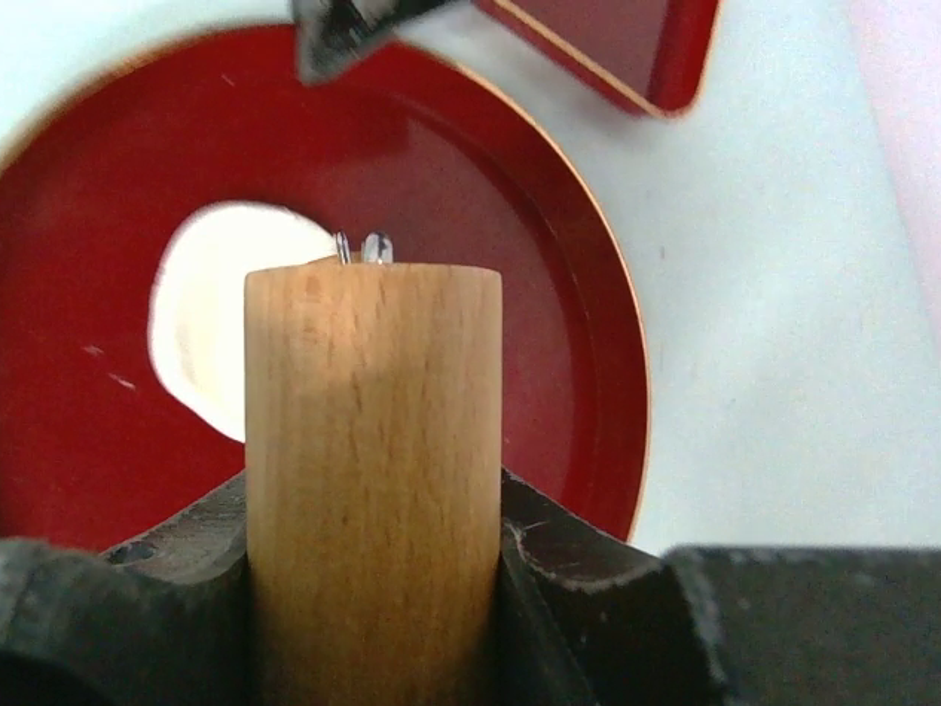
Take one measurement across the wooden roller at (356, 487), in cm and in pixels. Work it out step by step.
Real span ≈ 3.3 cm
Endpoints: (247, 487), (498, 487)
Span in pixels = 498 − 247 = 251 px
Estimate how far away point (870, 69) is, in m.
0.445
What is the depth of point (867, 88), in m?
0.450
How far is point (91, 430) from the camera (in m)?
0.221
